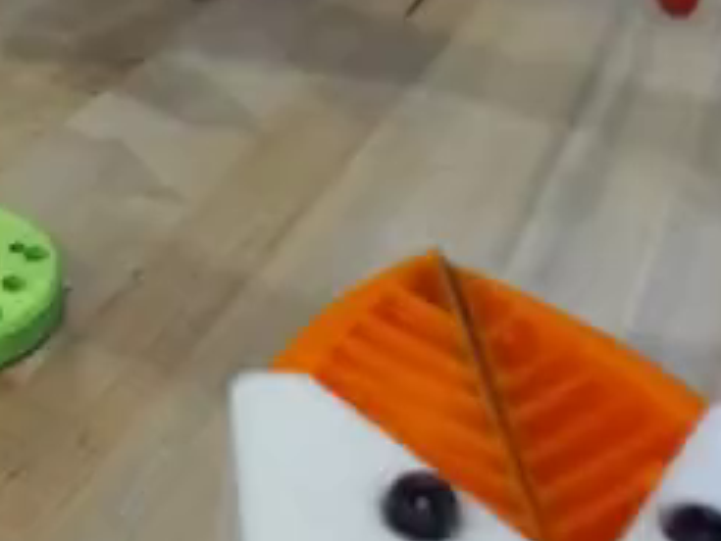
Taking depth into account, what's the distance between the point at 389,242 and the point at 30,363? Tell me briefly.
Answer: roughly 17.2 cm
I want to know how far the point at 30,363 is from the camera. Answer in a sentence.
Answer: The depth is 39.3 cm.
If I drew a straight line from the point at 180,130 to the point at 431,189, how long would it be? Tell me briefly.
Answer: Somewhere around 12.8 cm.
